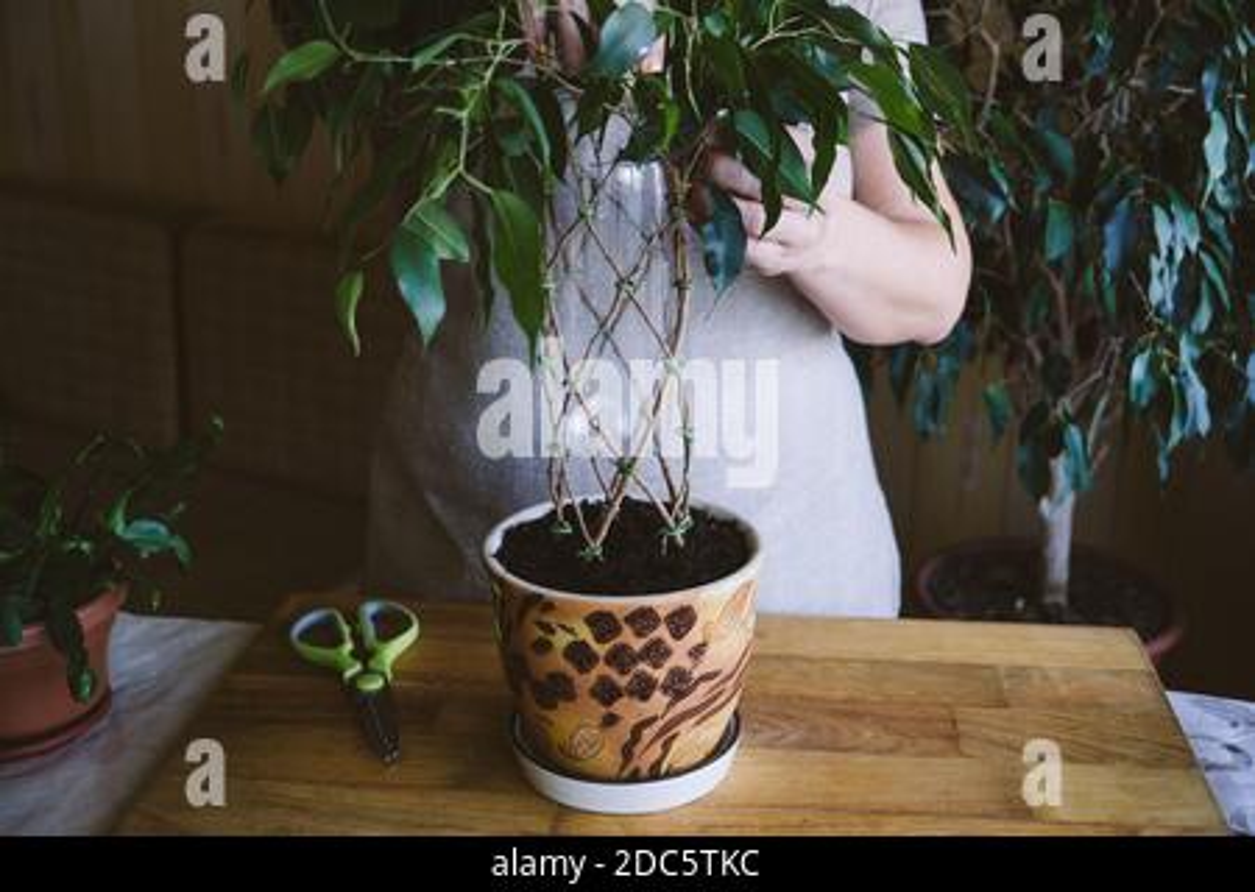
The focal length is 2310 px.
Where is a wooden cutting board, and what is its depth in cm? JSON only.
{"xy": [790, 765], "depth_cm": 169.1}
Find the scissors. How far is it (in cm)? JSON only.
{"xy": [361, 662], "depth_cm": 183.2}
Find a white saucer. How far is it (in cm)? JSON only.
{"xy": [628, 787], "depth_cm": 162.8}
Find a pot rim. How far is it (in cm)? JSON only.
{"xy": [620, 597], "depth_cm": 157.0}
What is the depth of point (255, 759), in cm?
171.2
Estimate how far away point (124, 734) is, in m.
1.859
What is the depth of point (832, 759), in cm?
169.7
